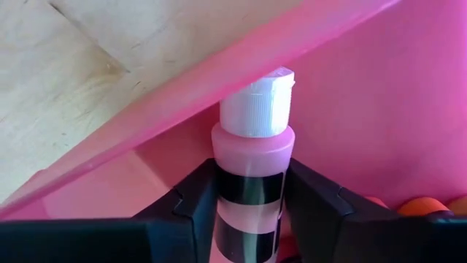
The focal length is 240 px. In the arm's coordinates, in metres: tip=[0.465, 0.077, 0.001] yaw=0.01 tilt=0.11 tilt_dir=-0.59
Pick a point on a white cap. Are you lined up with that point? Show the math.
White cap: at (255, 109)
Going straight down, the gripper lands at: (255, 170)
Error right in the picture ≈ -0.004 m
Error up in the picture ≈ 0.036 m
Picture right, in the arm's axes = (cos(yaw), sin(yaw)) = (cos(0.01), sin(0.01)) = (1.000, 0.010)
Picture up, in the arm's axes = (-sin(yaw), cos(yaw)) = (-0.010, 1.000)
Move = error right · picture right + error up · picture up = -0.004 · (1.000, 0.010) + 0.036 · (-0.010, 1.000) = (-0.004, 0.036) m
New position = tip + move = (0.465, 0.077) + (-0.004, 0.036) = (0.461, 0.113) m
Length of the move = √((-0.004)² + 0.036²) = 0.036 m
Lined up (within 0.02 m)? 0.036 ≥ 0.02, so no
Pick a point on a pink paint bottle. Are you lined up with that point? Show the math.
Pink paint bottle: at (253, 135)
Going straight down, the gripper lands at: (255, 170)
Error right in the picture ≈ -0.004 m
Error up in the picture ≈ 0.026 m
Picture right, in the arm's axes = (cos(yaw), sin(yaw)) = (cos(0.01), sin(0.01)) = (1.000, 0.010)
Picture up, in the arm's axes = (-sin(yaw), cos(yaw)) = (-0.010, 1.000)
Move = error right · picture right + error up · picture up = -0.004 · (1.000, 0.010) + 0.026 · (-0.010, 1.000) = (-0.004, 0.026) m
New position = tip + move = (0.465, 0.077) + (-0.004, 0.026) = (0.461, 0.103) m
Length of the move = √((-0.004)² + 0.026²) = 0.026 m
Lined up (within 0.02 m)? 0.026 ≥ 0.02, so no
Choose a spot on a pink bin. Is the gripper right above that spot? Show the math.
Pink bin: at (378, 117)
Going straight down, the gripper lands at: (255, 170)
Error right in the picture ≈ 0.059 m
Error up in the picture ≈ 0.022 m
Picture right, in the arm's axes = (cos(yaw), sin(yaw)) = (cos(0.01), sin(0.01)) = (1.000, 0.010)
Picture up, in the arm's axes = (-sin(yaw), cos(yaw)) = (-0.010, 1.000)
Move = error right · picture right + error up · picture up = 0.059 · (1.000, 0.010) + 0.022 · (-0.010, 1.000) = (0.059, 0.023) m
New position = tip + move = (0.465, 0.077) + (0.059, 0.023) = (0.524, 0.100) m
Length of the move = √(0.059² + 0.023²) = 0.063 m
Lined up (within 0.02 m)? 0.063 ≥ 0.02, so no
